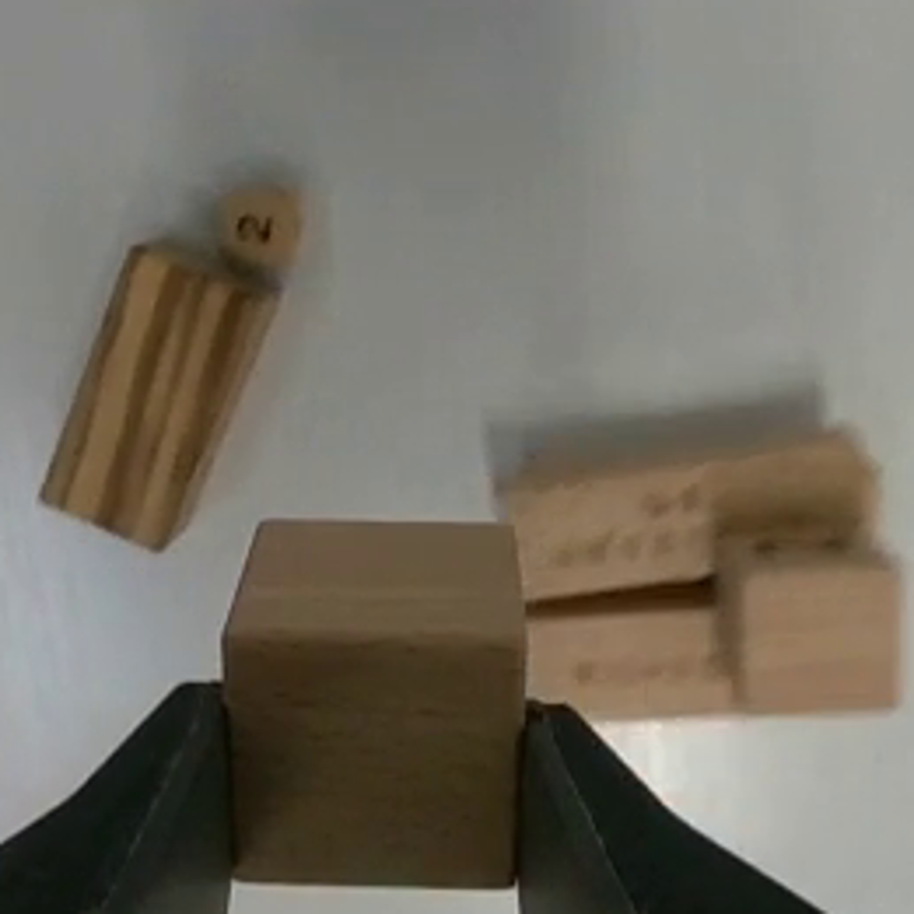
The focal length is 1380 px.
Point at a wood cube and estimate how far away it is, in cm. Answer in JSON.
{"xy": [372, 649], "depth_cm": 13.3}
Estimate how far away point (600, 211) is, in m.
0.299
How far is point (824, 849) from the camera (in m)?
0.332
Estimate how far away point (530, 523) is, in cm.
29.0
